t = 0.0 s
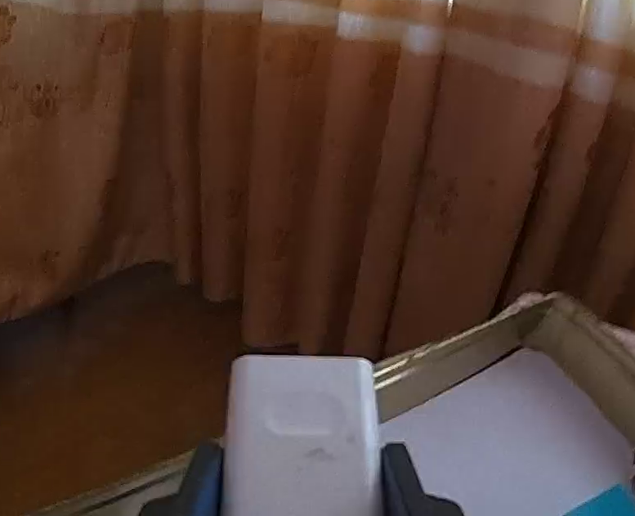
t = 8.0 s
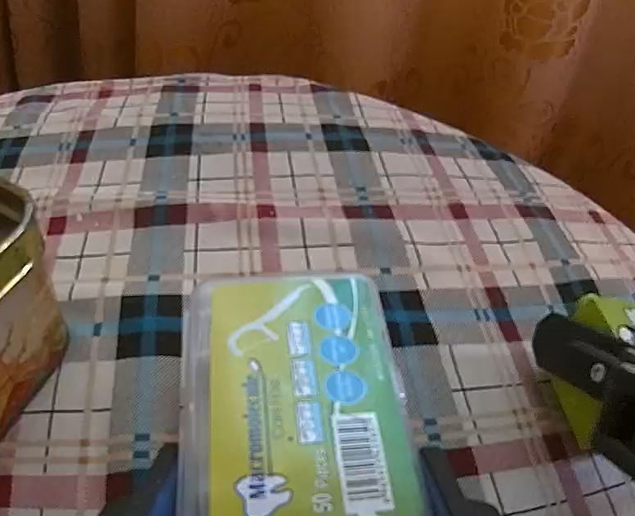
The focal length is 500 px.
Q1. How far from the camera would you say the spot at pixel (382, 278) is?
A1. About 17.9 centimetres.

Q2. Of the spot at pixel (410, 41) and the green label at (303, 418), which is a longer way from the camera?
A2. The spot at pixel (410, 41) is more distant.

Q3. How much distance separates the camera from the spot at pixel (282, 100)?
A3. Roughly 25.9 centimetres.

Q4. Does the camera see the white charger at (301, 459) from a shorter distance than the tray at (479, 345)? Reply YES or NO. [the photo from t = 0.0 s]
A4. YES

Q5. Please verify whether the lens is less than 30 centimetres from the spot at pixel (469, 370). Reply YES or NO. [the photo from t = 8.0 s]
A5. YES

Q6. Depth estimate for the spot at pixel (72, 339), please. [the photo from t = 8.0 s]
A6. Estimated at 14.3 centimetres.

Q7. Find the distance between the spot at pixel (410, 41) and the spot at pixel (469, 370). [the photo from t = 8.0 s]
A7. Straight line: 31.6 centimetres.

